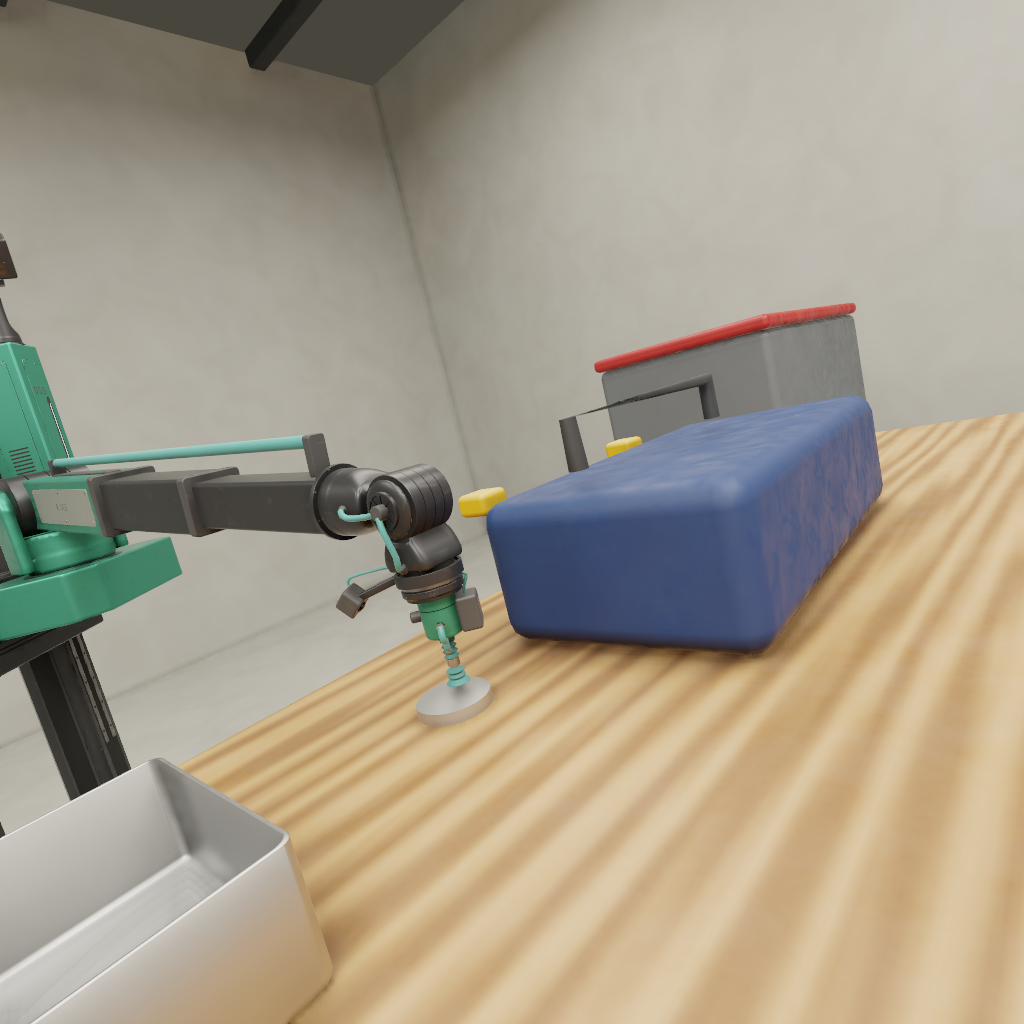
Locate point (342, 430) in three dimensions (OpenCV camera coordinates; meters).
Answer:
(-1.422, -0.684, 5.240)

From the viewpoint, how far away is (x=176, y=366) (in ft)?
14.179

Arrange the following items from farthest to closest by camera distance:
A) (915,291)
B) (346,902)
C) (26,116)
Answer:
1. (26,116)
2. (915,291)
3. (346,902)

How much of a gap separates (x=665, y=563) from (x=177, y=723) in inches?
133.52

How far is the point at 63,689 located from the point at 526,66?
5088 millimetres

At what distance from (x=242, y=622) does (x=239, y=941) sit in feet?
15.199

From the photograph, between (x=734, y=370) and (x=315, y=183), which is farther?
(x=315, y=183)

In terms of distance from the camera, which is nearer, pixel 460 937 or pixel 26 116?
pixel 460 937

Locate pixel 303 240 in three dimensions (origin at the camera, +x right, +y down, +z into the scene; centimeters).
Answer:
(-170.1, -221.5, 509.6)

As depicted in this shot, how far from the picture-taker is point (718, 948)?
0.312 metres

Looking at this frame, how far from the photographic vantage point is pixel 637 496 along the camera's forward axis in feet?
2.041

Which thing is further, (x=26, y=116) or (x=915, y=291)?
(x=26, y=116)

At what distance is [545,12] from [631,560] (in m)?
5.262

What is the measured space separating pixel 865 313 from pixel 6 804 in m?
5.063

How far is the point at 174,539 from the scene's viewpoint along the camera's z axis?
4.238 metres

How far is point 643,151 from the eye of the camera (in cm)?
427.6

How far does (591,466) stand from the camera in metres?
0.888

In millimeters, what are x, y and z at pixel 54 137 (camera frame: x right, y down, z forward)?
(-2851, -2334, 3893)

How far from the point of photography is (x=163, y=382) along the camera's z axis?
4.254 meters

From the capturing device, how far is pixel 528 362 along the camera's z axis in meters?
5.414

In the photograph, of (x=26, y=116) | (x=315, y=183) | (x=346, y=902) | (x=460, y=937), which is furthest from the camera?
(x=315, y=183)

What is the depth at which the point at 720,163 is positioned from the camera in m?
3.980

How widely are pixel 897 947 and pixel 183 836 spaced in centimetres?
48.3
